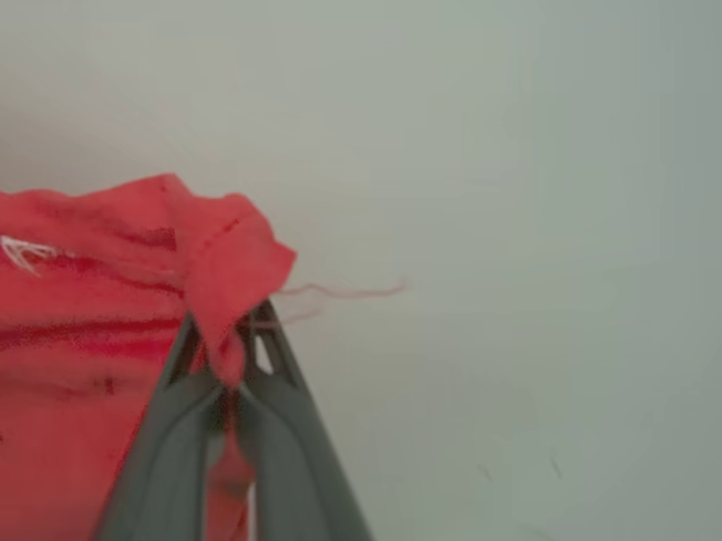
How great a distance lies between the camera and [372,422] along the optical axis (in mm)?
291

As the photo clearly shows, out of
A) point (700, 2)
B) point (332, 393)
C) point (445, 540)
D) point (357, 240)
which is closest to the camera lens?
point (700, 2)

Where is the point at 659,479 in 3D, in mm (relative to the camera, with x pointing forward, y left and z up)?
(291, -138, -99)

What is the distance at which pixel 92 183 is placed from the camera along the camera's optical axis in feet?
0.77

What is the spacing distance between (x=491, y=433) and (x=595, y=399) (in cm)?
4.8

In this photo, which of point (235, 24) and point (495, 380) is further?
point (495, 380)

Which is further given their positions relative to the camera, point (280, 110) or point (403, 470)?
point (403, 470)

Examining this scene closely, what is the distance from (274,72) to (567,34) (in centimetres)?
10.0

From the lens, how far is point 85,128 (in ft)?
0.73

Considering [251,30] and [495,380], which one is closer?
[251,30]

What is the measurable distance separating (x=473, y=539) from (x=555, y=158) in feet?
0.73

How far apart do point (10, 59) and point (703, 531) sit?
398 mm

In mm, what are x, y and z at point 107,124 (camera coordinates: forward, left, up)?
(220, 109, 65)

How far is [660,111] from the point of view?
0.692ft

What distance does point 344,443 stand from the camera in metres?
0.30

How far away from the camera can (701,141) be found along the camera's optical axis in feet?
0.70

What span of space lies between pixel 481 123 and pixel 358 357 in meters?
0.12

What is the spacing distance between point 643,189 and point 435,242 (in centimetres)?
7.4

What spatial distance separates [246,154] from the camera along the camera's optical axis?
0.734 feet

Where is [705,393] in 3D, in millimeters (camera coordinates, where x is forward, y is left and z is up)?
(264, -142, -52)

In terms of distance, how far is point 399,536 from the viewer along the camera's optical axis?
0.34m

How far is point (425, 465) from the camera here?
11.93 inches

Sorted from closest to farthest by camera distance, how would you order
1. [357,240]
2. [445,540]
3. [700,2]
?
[700,2], [357,240], [445,540]
